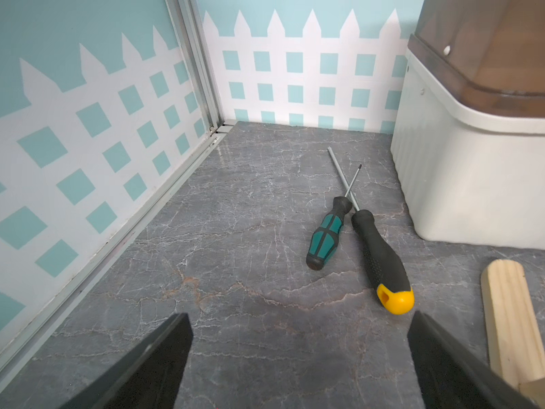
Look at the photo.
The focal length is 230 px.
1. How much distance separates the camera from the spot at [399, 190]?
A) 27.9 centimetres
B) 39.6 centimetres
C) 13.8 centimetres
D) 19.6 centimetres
A) 27.9 centimetres
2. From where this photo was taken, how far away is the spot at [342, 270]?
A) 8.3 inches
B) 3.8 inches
A) 8.3 inches
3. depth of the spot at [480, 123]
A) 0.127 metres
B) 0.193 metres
A) 0.127 metres
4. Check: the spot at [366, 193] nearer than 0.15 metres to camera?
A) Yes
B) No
B) No
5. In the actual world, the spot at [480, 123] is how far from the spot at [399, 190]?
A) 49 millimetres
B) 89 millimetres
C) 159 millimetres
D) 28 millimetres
C) 159 millimetres
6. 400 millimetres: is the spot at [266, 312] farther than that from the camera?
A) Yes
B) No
B) No
